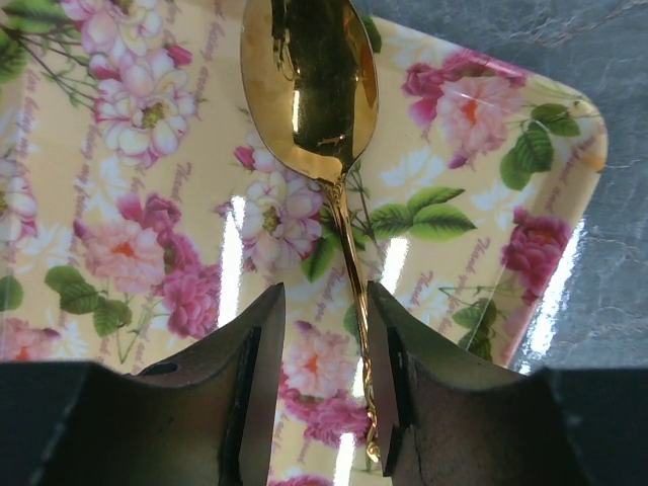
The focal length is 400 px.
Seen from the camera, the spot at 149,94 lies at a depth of one hundred thirty-nine millimetres.
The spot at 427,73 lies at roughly one hundred thirty-eight millimetres from the camera.
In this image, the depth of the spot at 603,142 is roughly one hundred thirty-four millimetres.
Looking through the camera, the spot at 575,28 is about one hundred forty millimetres away.
